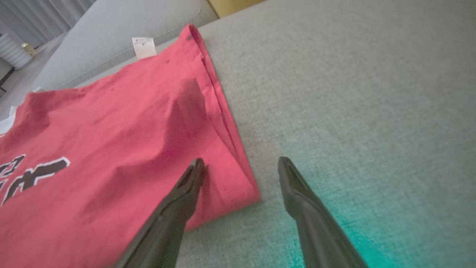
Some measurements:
1. Quick check: the white label located at (144, 45) wider than 0.6 inches? Answer yes or no.
yes
